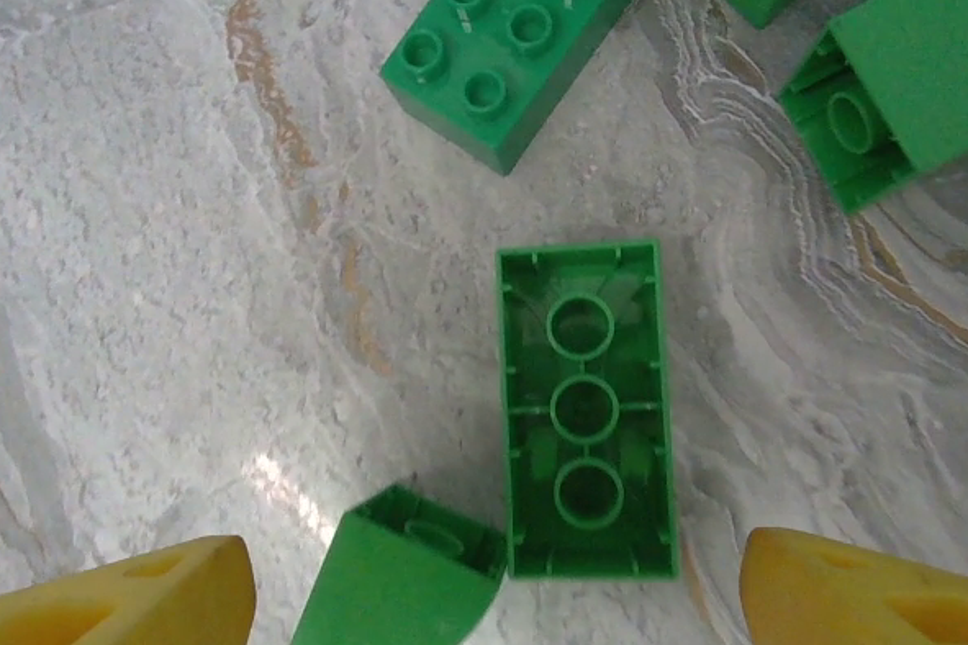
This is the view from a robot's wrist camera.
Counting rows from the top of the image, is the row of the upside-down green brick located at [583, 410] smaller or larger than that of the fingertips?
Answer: smaller
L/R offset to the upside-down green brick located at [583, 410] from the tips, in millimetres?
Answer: 18 mm to the right
